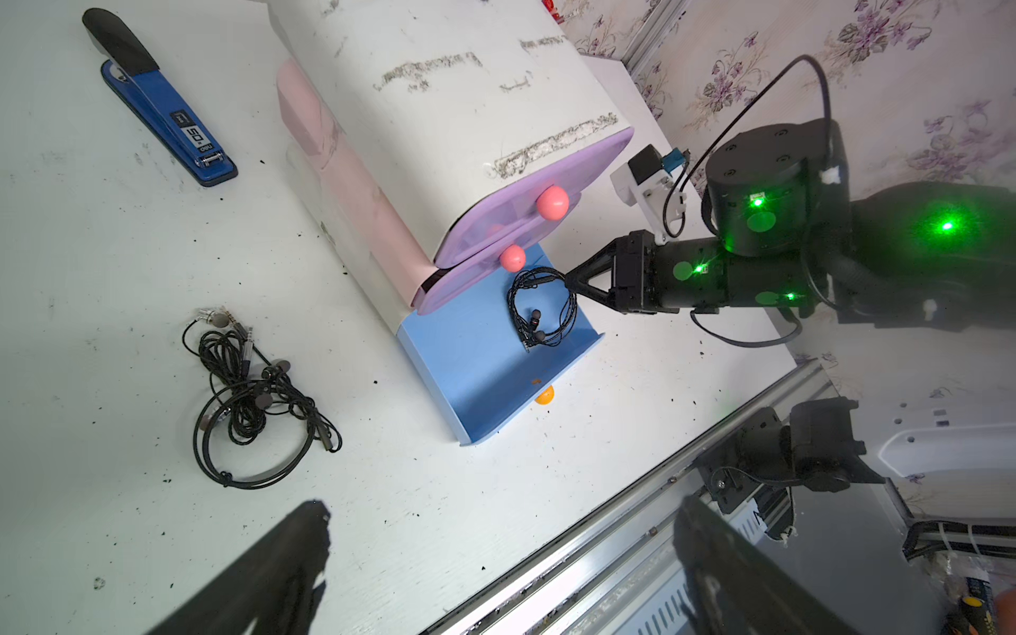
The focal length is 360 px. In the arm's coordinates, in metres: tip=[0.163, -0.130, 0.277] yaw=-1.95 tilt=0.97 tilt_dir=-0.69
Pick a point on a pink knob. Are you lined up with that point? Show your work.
Pink knob: at (552, 201)
Spot straight below the gripper: (379, 497)
Gap right in the picture ≈ 0.070 m
Gap up in the picture ≈ 0.178 m
Picture right, in the arm's axes = (cos(yaw), sin(yaw)) = (cos(-1.95), sin(-1.95)) = (-0.370, -0.929)
Picture up, in the arm's axes = (-sin(yaw), cos(yaw)) = (0.929, -0.370)
Move = gap right × picture right + gap up × picture up = 0.070 × (-0.370, -0.929) + 0.178 × (0.929, -0.370) = (0.139, -0.131) m
Goal = tip + move = (0.163, -0.130) + (0.139, -0.131) = (0.302, -0.261) m
Length of the move = √(0.139² + (-0.131)²) = 0.191 m
Lined up (within 0.02 m)? 0.191 ≥ 0.02, so no
